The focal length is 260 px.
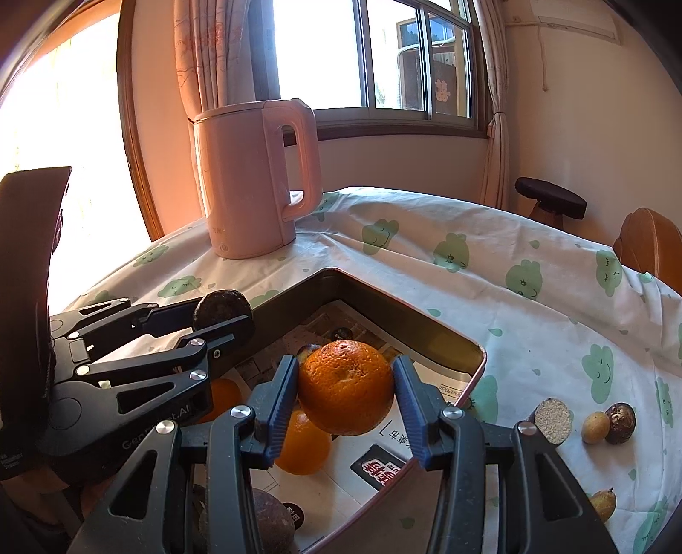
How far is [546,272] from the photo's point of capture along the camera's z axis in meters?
0.224

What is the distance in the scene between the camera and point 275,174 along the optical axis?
0.310 meters

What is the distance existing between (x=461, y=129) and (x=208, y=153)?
72.46 inches

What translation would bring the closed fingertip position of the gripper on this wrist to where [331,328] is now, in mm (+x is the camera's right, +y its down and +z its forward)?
(-12, -6, 96)

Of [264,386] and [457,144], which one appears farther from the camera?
[457,144]

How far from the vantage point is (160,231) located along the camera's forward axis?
2.754 ft

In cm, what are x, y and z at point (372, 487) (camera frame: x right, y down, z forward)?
(1.6, 11.1, 11.9)

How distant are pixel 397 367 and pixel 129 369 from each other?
0.116m

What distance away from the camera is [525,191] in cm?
142.6

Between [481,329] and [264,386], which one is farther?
[481,329]

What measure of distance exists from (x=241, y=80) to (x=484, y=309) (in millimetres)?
1058

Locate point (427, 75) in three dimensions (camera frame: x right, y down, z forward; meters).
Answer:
(0.534, -1.403, 1.178)

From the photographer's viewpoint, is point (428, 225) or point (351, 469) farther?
point (428, 225)

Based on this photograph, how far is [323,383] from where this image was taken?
0.103 meters

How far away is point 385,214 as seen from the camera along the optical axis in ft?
1.094

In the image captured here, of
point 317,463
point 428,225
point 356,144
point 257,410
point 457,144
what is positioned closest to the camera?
point 257,410

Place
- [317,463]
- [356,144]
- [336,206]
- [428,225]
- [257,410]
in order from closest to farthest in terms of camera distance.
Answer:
[257,410] < [317,463] < [428,225] < [336,206] < [356,144]

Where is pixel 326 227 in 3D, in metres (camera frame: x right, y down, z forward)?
(-0.026, -0.097, 0.377)

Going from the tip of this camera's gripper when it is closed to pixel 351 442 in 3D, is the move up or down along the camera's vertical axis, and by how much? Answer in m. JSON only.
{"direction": "down", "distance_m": 0.057}

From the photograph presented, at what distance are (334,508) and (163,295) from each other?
32.0 cm

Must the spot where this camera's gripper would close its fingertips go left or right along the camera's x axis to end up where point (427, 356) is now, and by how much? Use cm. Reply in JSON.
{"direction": "right", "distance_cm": 6.3}

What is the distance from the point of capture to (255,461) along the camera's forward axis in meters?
0.062

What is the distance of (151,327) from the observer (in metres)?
0.128

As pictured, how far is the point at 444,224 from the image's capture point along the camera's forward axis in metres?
0.292

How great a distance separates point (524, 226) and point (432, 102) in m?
1.601

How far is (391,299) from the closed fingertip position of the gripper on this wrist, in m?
0.075

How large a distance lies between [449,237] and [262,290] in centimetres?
22.3
